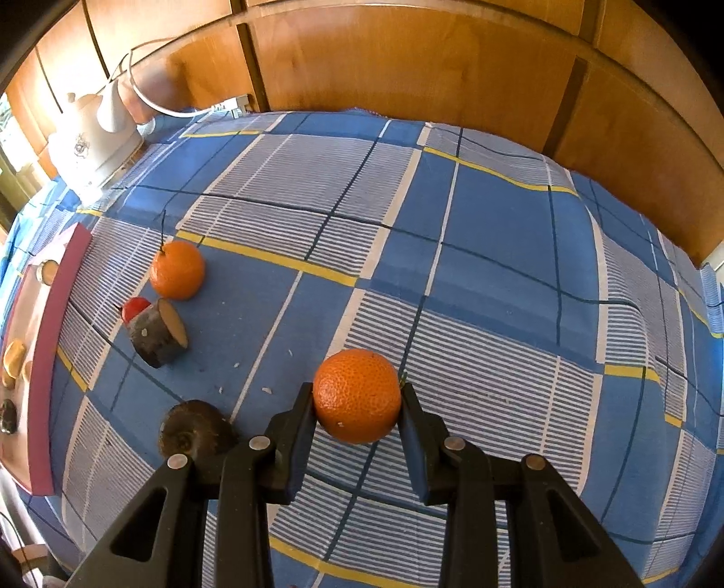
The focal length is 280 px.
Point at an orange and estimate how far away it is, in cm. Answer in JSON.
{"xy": [358, 399], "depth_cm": 9.5}
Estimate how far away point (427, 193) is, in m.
0.192
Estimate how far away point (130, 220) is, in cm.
20.6
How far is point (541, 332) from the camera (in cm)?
14.3
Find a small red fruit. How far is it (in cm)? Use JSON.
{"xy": [134, 305], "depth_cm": 14.2}
